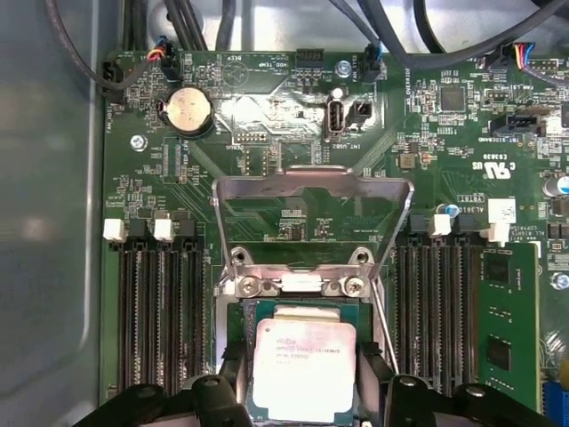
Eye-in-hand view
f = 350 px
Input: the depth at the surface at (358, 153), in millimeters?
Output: 164 millimeters.
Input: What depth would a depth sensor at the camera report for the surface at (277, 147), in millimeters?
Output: 163 millimeters.
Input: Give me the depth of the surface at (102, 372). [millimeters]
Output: 155 millimeters.
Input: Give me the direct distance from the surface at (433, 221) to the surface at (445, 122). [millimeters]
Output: 53 millimeters.
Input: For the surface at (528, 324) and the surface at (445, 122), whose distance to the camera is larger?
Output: The surface at (445, 122).
